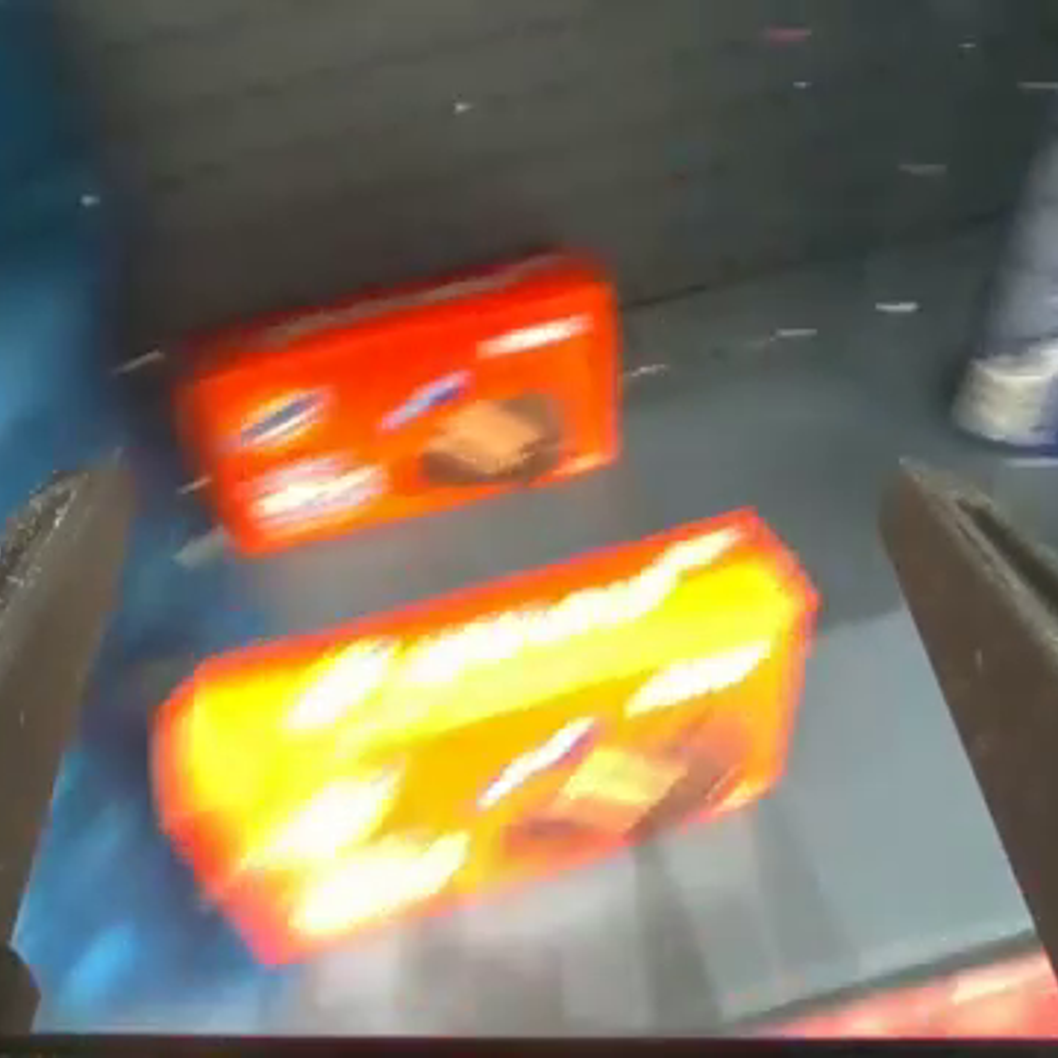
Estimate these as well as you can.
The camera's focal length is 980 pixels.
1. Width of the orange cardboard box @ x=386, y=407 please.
4.0 in
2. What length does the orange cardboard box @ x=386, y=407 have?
7.4 in
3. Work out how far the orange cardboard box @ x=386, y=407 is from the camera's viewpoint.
16.3 in
